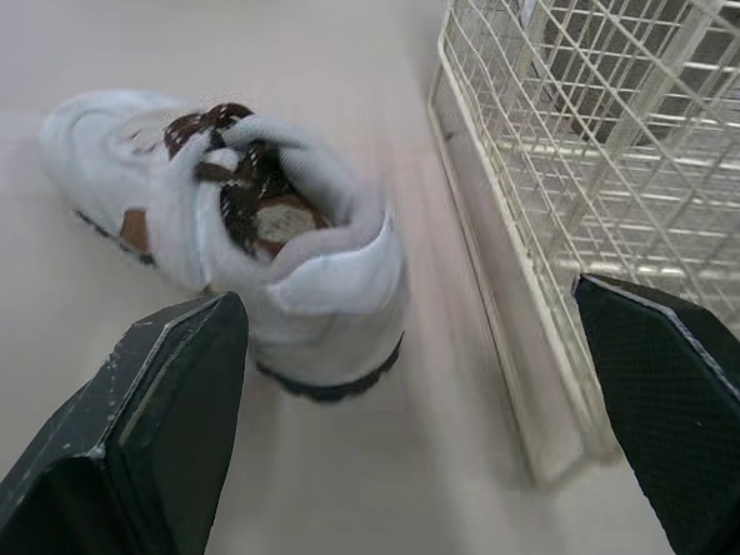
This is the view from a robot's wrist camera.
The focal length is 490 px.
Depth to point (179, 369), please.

Estimated at 2.6 in.

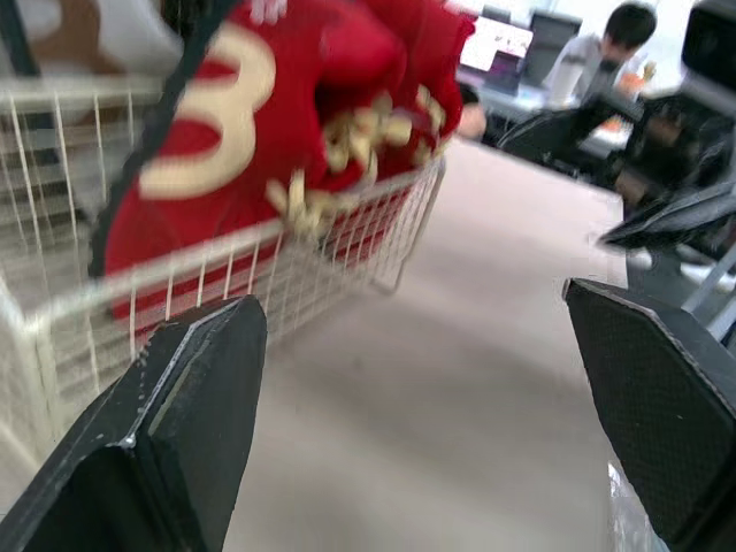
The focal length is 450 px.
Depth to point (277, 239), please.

Estimated at 7.3 in.

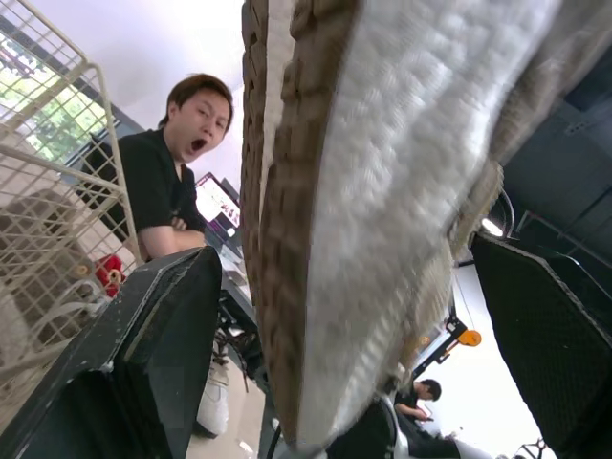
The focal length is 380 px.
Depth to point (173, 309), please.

Estimated at 2.7 in.

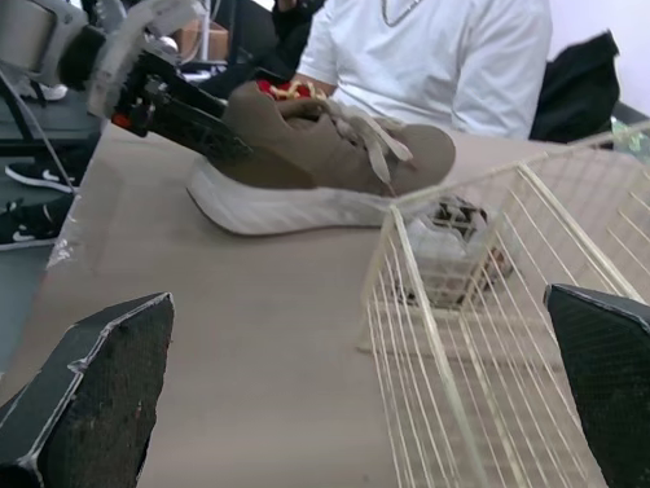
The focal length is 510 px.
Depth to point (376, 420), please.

Estimated at 10.6 in.

